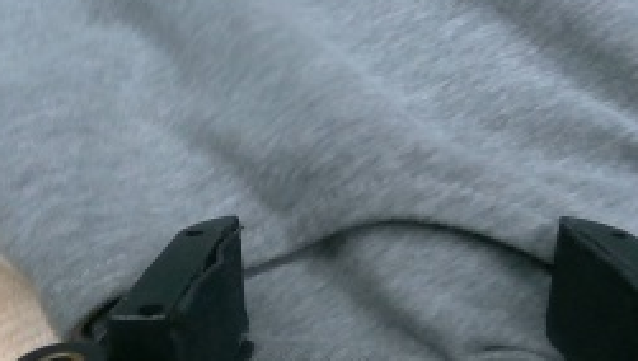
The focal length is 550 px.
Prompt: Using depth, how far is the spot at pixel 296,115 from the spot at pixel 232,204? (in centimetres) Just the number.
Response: 2.1

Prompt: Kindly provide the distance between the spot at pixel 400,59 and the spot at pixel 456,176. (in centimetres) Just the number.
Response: 3.7

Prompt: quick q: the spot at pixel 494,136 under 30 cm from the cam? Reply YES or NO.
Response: YES.

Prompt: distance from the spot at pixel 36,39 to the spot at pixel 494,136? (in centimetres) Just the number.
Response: 10.2

